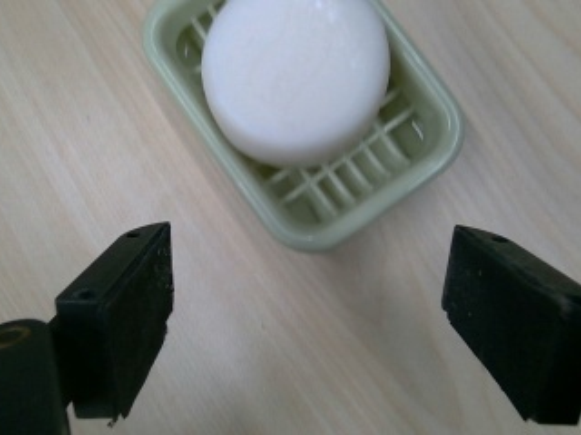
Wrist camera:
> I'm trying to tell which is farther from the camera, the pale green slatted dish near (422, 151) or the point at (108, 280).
the pale green slatted dish near (422, 151)
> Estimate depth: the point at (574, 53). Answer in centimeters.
approximately 17.3 cm
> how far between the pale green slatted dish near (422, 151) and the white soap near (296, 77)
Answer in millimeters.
approximately 65 mm
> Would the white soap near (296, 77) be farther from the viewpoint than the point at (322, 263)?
no
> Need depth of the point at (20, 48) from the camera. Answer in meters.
approximately 0.187 m
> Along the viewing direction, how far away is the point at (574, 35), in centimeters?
approximately 17.3 cm
